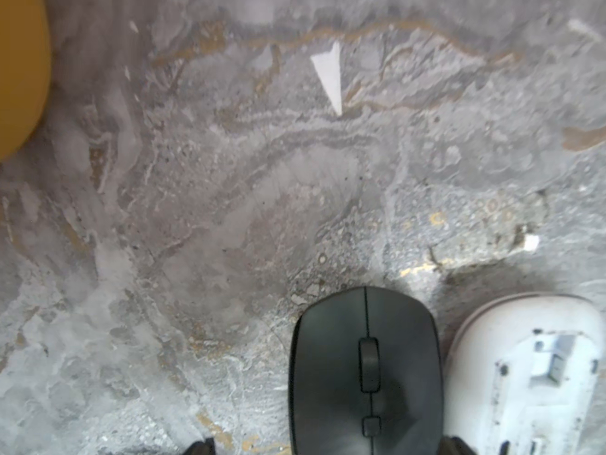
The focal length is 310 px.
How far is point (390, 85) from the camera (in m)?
0.098
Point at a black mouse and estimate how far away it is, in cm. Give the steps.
Location: (366, 364)
Edge pixels: (289, 407), (442, 407)
Apparent size = 442 - 289 = 153 px
True size ≈ 5.3 cm
Distance = focal length × true size / apparent size = 310 × 5.3 / 153 = 10.7 cm
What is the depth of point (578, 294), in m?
0.124
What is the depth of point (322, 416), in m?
0.105
